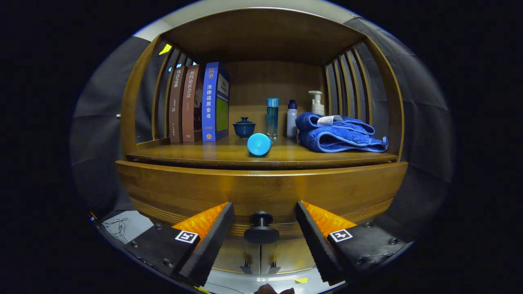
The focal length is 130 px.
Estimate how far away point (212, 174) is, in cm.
13.5
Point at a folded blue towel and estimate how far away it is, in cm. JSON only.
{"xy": [338, 134], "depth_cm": 20.4}
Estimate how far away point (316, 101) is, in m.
0.400
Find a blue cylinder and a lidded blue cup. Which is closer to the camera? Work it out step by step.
Blue cylinder: at (258, 143), depth ≈ 18.8 cm
Lidded blue cup: at (244, 127), depth ≈ 40.8 cm
Compare the depths: 18.8 < 40.8
Closer to the camera: blue cylinder
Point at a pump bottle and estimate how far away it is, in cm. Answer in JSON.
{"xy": [316, 103], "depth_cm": 40.0}
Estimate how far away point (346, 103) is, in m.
0.342
